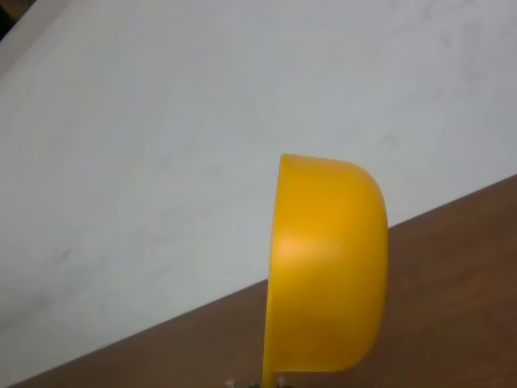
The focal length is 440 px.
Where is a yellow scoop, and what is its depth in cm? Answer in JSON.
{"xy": [328, 252], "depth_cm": 9.2}
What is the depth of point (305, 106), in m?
0.431
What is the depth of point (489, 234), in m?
0.409
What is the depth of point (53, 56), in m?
0.437
